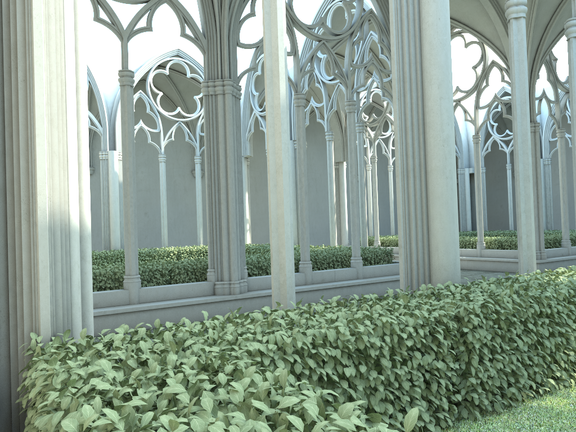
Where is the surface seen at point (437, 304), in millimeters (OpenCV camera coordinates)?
(1134, 670, 3773)

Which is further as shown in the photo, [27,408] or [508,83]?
[508,83]

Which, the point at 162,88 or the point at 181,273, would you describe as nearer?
the point at 181,273

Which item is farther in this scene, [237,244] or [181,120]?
[181,120]

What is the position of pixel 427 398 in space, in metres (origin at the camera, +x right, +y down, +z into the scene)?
(0.93, 1.21, 3.32)

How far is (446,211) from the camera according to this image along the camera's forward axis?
4609 mm

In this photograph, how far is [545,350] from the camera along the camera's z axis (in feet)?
13.2

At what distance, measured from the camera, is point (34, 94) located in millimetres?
2810

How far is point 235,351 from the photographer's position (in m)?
2.63

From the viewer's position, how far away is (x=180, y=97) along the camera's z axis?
20.6 metres

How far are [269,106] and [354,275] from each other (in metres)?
6.73

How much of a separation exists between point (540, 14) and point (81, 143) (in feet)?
43.6

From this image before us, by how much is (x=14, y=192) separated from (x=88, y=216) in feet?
1.59

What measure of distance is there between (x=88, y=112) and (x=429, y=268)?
13.9 meters

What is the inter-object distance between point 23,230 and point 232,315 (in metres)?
1.37

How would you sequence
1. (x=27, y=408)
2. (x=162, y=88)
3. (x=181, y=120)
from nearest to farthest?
(x=27, y=408)
(x=181, y=120)
(x=162, y=88)

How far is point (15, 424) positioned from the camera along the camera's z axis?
9.33 ft

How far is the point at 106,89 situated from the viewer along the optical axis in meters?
16.5

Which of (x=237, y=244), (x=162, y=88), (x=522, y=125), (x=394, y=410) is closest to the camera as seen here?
(x=394, y=410)

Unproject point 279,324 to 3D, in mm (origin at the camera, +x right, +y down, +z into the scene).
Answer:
(-58, 722, 3324)

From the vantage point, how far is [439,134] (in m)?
4.63

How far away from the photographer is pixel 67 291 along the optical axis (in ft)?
9.89

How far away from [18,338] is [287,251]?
194cm
